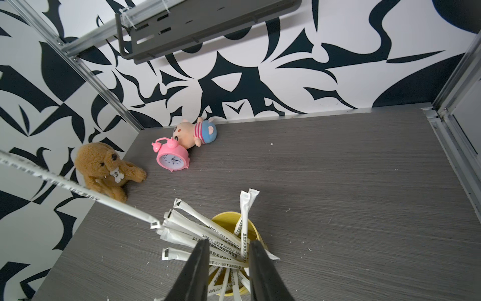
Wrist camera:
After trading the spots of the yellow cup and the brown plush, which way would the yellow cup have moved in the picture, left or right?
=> left
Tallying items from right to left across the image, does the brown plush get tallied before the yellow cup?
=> no
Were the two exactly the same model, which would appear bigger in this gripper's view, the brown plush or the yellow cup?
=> the yellow cup
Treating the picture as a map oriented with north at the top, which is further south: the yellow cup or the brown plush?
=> the yellow cup
